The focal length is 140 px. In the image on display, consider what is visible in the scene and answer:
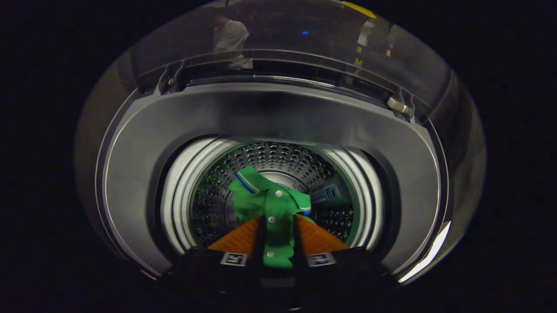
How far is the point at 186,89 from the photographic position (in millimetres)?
88

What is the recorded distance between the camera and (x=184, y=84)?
0.091 m

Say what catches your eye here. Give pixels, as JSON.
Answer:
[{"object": "open washer", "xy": [130, 182]}, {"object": "green shirt", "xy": [265, 202]}, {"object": "drum", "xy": [209, 204]}]

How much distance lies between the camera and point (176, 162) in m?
0.151
